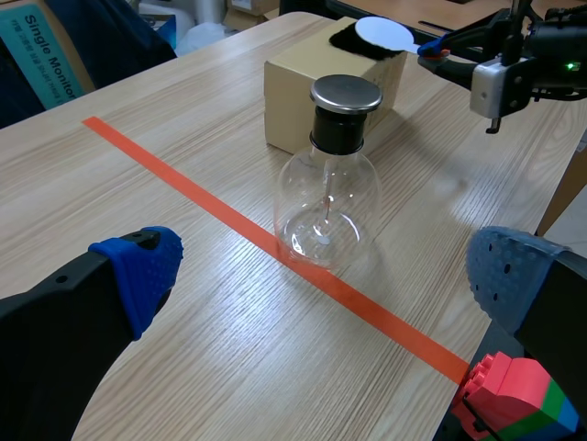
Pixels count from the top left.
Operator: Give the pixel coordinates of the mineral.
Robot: Not visible
Operator: Give a pixel on a cardboard box, and its distance along the optical axis in meters.
Robot: column 293, row 102, 0.385 m
Operator: Where in the image do you see the electroscope, and how far from the camera (in meters)?
Robot: column 329, row 193, 0.281 m
Operator: Compare the depth of pixel column 399, row 417 and pixel column 421, row 86; which is closer to the camera?
Robot: Pixel column 399, row 417
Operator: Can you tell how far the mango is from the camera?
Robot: No mango in view
Operator: How far away does pixel column 261, row 82 sit from the point where this was shot?
Robot: 0.547 m
Operator: Guess how far the black furry cloth is from the lens.
Robot: 0.410 m
Operator: Estimate how far from the lens the white disc paddle is.
Robot: 0.397 m
